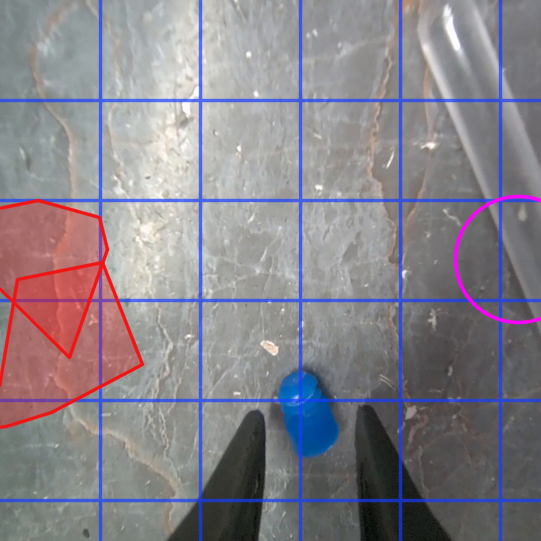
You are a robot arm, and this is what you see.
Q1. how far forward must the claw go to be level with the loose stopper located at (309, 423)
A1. 0.5 centimeters ahead.

